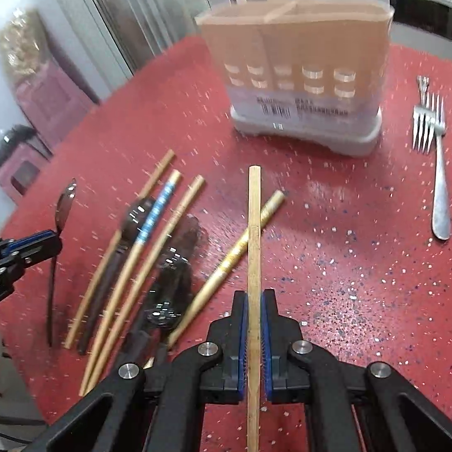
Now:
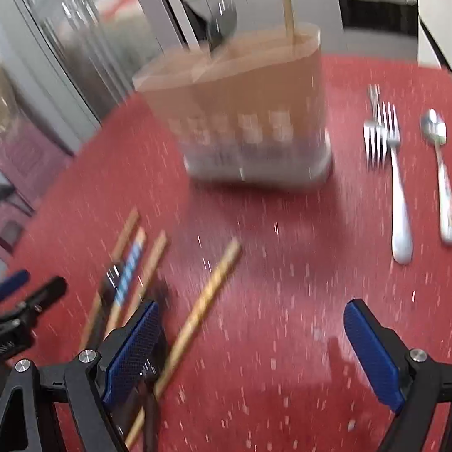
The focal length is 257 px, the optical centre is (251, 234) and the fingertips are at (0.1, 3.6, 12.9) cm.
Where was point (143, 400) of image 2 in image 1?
[154, 349]
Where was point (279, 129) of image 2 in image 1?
[341, 89]
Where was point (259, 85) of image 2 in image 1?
[330, 39]
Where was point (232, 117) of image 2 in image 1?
[296, 67]
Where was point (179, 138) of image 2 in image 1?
[234, 79]
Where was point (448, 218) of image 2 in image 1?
out of view
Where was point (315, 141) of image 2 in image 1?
[372, 108]
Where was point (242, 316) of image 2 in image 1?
[277, 268]
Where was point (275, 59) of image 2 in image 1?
[349, 17]
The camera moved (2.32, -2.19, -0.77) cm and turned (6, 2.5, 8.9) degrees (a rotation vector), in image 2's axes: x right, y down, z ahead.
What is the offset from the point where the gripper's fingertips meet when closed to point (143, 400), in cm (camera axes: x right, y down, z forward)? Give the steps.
In image 1: (154, 349)
Lens distortion: too large to triangulate
Estimated depth ~ 16.6 cm
Right of the camera ~ -9.0 cm
Down from the camera ~ 13.8 cm
Offset = (right, down, depth) - fingertips = (-9.0, 13.8, 16.6) - (0.1, 3.6, 12.9) = (-9.1, 10.2, 3.7) cm
Between the fingers? no
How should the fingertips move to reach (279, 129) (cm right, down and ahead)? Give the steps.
In image 1: (341, 89)
Lens distortion: too large to triangulate
Estimated depth ~ 18.6 cm
Right of the camera ~ 2.1 cm
Down from the camera ~ -8.1 cm
Offset = (right, down, depth) - fingertips = (2.1, -8.1, 18.6) - (0.1, 3.6, 12.9) = (2.0, -11.7, 5.7) cm
Between the fingers? no
